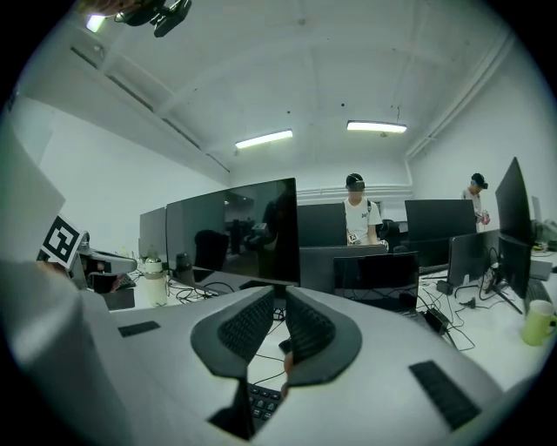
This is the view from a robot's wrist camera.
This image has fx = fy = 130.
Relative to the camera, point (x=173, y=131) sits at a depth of 2.0 m.
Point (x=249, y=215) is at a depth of 0.4 m.
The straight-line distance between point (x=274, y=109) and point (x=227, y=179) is 2.7 m.
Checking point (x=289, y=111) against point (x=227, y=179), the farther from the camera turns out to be point (x=227, y=179).
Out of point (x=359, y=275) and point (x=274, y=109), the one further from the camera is point (x=274, y=109).
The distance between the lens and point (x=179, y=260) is 0.5 m.
